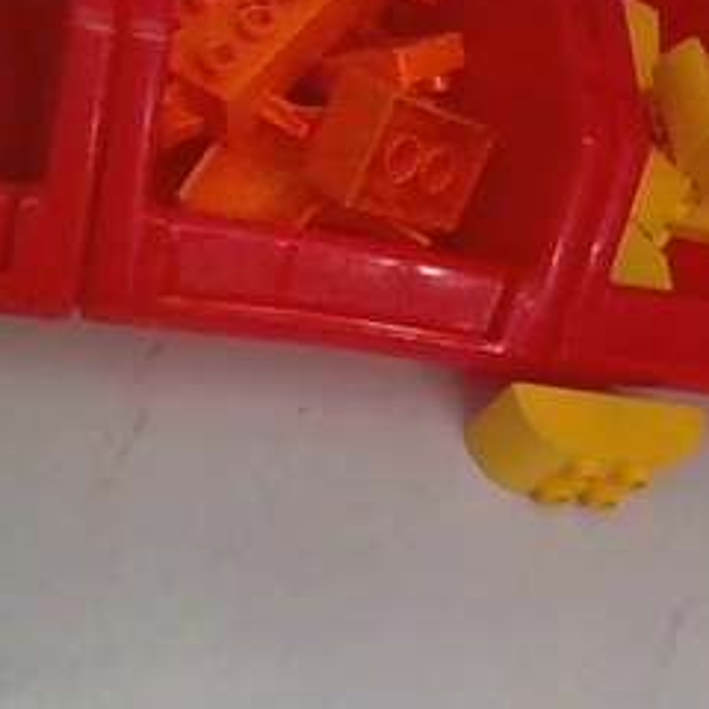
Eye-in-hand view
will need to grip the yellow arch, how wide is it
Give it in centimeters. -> About 3.2 centimeters
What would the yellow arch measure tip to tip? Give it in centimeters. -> About 6.2 centimeters
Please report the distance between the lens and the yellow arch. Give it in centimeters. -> About 31.6 centimeters
